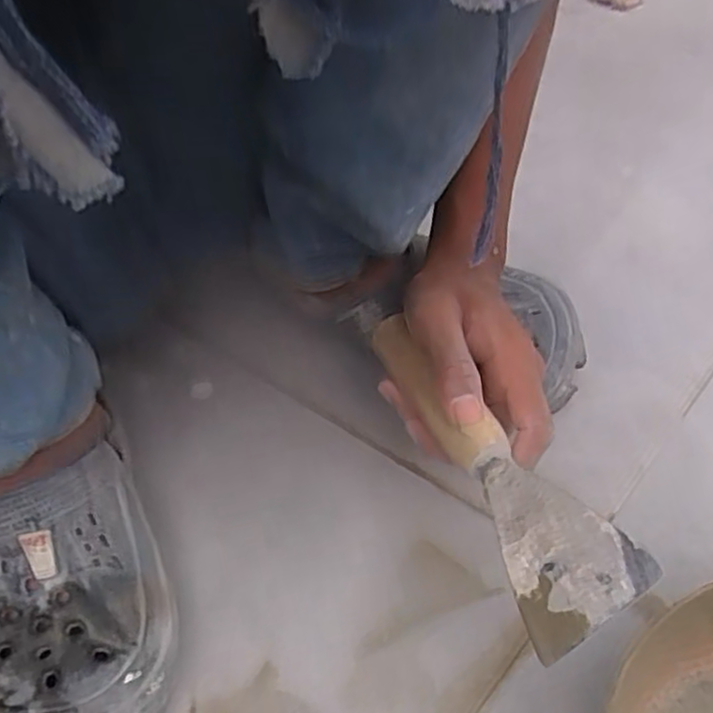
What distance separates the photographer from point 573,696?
1.022ft

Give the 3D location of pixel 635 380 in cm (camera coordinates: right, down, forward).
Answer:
(19.2, 1.7, 45.2)

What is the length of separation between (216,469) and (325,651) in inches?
5.68

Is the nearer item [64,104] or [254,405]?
[64,104]

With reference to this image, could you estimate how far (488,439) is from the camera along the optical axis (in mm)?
337

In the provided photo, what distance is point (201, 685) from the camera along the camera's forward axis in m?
0.34

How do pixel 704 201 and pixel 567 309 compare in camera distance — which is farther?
pixel 704 201

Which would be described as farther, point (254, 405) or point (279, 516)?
point (254, 405)

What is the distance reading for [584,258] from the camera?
0.56 meters

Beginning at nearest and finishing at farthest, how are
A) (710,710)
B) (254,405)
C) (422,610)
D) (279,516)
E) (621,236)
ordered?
(710,710), (422,610), (279,516), (254,405), (621,236)

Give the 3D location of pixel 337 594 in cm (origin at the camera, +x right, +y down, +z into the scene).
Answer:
(-1.0, 13.4, 37.0)

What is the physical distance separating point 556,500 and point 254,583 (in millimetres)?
179

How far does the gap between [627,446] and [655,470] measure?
0.02 metres

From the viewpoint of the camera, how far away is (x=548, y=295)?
0.45 m

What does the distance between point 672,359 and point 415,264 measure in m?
0.19

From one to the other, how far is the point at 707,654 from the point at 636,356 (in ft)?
0.73

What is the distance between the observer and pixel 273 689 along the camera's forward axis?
338 millimetres

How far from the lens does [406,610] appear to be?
1.187 feet

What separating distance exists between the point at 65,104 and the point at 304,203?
0.19 meters

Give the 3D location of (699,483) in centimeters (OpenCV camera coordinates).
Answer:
(21.4, 7.8, 39.4)

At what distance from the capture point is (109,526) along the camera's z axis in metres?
0.37

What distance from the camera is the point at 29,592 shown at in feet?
1.14

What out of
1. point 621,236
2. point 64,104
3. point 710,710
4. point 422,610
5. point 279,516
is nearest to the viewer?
point 64,104
